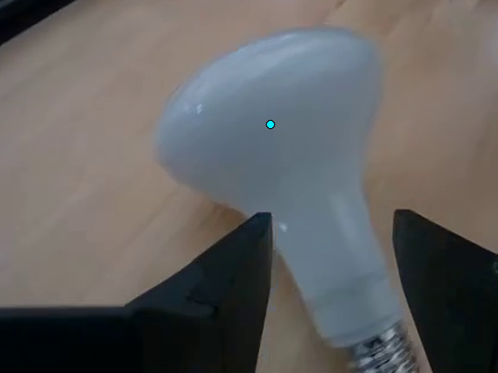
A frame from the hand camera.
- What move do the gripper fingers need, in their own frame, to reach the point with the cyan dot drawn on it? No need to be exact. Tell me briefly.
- Roughly 2 centimeters left, 2 centimeters up and 3 centimeters forward.
